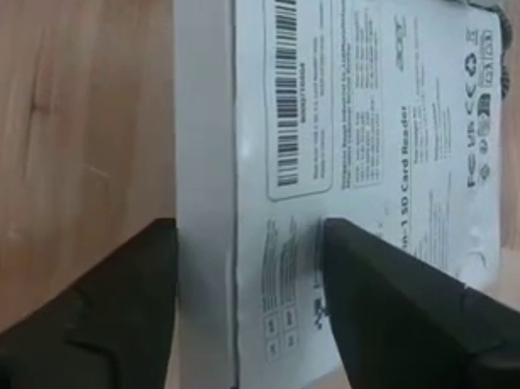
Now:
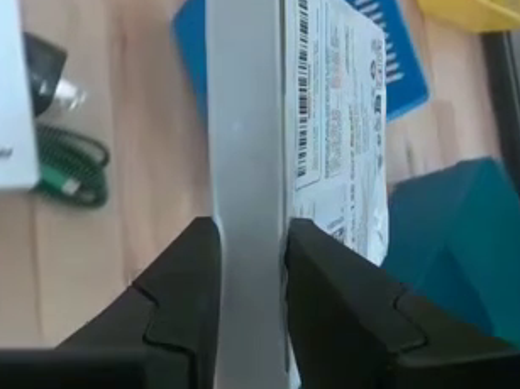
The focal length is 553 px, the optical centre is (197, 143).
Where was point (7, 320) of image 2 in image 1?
hidden
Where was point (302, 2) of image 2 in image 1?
moved
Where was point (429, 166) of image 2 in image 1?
out of view
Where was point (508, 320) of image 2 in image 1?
out of view
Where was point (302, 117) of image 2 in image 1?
moved
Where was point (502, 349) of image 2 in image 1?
on the gripper
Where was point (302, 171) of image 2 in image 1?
moved
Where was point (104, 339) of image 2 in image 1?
on the gripper
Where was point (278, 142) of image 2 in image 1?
moved
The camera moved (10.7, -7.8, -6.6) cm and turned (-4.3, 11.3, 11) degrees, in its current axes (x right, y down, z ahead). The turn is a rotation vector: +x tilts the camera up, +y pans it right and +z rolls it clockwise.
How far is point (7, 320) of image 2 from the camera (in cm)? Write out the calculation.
In image 1: hidden, so can't triangulate
Depth: about 24.4 cm
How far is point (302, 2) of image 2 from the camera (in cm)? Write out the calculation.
In image 1: it moved, so can't triangulate
Depth: about 10.8 cm
